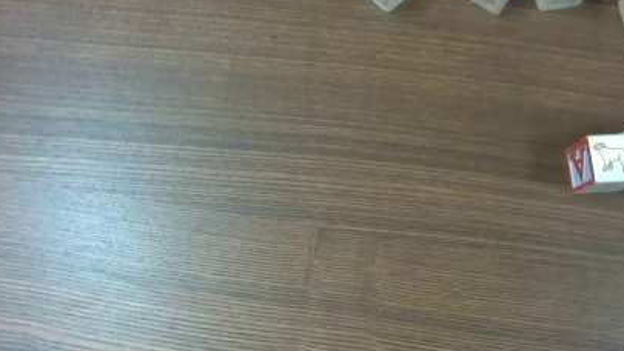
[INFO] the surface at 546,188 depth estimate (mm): 313
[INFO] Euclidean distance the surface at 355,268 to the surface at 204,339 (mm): 100
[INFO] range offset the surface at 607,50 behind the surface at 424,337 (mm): 47
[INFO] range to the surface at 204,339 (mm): 295
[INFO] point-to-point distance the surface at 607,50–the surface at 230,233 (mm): 281
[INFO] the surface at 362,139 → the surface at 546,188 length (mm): 121
